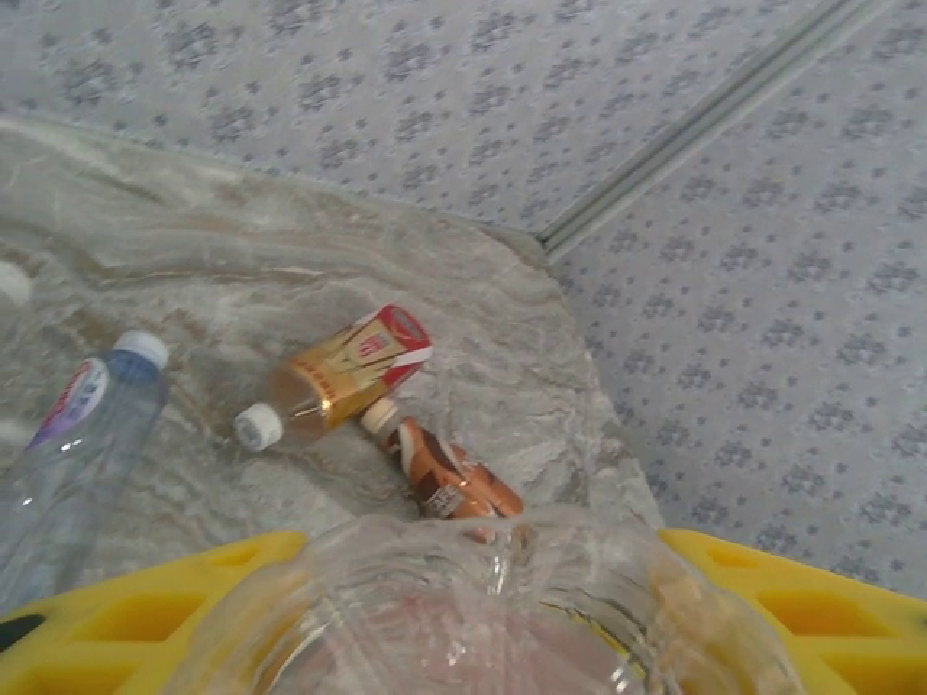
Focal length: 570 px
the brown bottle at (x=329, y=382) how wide approximately 0.060 m
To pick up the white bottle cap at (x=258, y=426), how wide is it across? approximately 0.031 m
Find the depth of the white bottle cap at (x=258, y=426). approximately 0.392 m
